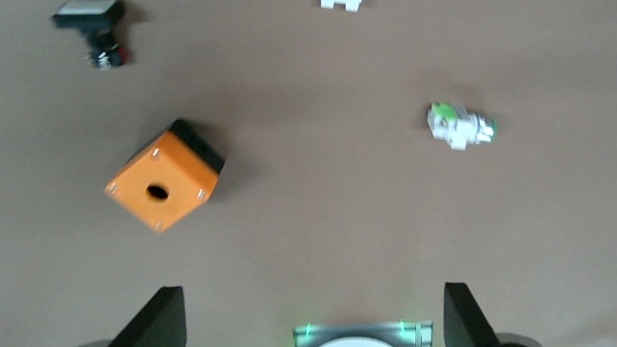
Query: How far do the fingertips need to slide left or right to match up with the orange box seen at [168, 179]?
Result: left: 15.8 cm
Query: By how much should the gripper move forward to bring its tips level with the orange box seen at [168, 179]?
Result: roughly 25.3 cm
